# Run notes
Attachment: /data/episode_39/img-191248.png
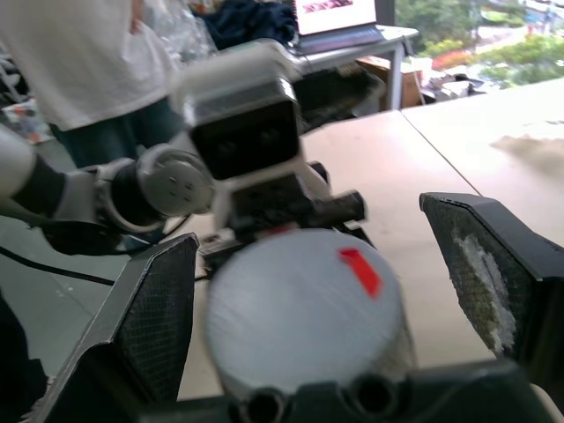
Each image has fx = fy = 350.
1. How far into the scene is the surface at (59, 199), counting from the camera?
The camera sees the surface at (59, 199) at a depth of 28.0 centimetres.
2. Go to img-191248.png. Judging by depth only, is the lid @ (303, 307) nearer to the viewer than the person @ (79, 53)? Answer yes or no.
Yes.
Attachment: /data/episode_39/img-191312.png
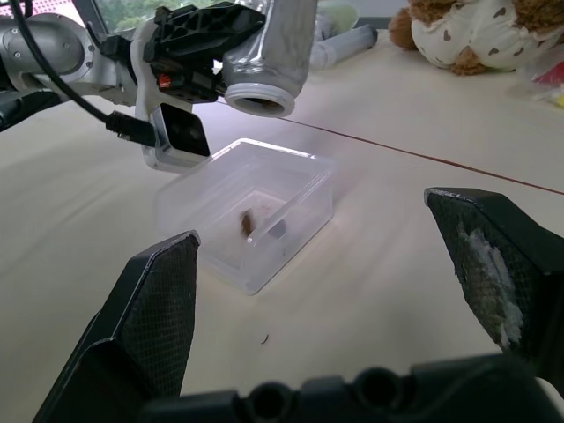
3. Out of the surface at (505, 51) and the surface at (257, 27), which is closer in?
In the depth comparison of the surface at (505, 51) and the surface at (257, 27), the closer one is the surface at (257, 27).
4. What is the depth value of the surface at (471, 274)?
In this image, the depth of the surface at (471, 274) is roughly 7.8 centimetres.
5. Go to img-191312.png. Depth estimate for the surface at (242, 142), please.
Measured from the camera, the surface at (242, 142) is 29.3 centimetres away.
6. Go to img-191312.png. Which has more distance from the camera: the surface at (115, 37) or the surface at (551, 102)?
Of the surface at (551, 102) and the surface at (115, 37), the more remote from the camera is the surface at (551, 102).
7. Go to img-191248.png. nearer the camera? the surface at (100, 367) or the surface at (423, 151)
Between the surface at (100, 367) and the surface at (423, 151), the one more in the foreground is the surface at (100, 367).
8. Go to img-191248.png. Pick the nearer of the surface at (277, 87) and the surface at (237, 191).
Measured from the camera, the closer of the surface at (277, 87) and the surface at (237, 191) is the surface at (277, 87).
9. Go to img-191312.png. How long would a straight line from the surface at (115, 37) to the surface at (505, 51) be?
The actual distance between the surface at (115, 37) and the surface at (505, 51) is close to 38.2 centimetres.
